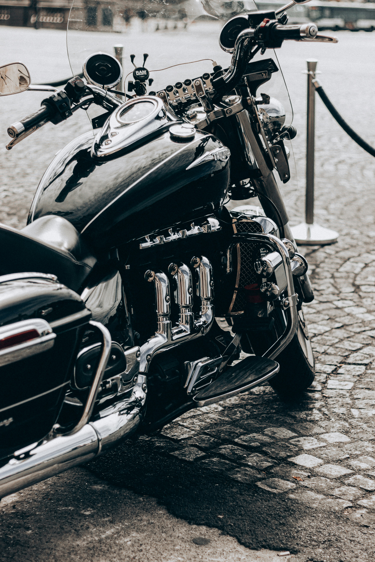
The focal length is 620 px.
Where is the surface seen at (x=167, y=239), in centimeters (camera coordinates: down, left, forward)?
(-14, 7, 209)

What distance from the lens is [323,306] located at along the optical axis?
12.8 feet

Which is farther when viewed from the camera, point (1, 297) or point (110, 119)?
point (110, 119)

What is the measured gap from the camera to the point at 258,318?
2498 millimetres

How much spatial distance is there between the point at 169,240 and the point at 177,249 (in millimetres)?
81

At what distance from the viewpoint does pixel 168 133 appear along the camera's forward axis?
2070mm

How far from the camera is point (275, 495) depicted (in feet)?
7.32

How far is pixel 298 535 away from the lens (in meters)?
2.03

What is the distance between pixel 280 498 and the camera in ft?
7.27

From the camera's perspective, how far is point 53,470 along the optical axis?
1618 mm

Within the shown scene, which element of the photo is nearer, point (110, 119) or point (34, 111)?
point (110, 119)

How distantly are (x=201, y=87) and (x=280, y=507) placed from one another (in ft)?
5.05

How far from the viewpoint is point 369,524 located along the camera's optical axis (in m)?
2.08

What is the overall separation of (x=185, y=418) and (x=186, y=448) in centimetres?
26

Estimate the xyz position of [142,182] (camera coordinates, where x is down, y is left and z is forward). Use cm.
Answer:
(-31, 14, 196)

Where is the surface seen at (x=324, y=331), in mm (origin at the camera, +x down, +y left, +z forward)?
(296, -798, 3580)

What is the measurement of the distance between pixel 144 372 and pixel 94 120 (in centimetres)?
110

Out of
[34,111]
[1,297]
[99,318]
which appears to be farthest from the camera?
[34,111]

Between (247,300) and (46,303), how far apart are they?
1.15 metres

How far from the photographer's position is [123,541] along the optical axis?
202 cm

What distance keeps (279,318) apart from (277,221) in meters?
0.42

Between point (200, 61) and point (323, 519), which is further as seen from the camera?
point (200, 61)

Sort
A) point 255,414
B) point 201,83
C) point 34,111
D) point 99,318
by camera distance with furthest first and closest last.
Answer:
point 34,111 > point 255,414 > point 201,83 > point 99,318
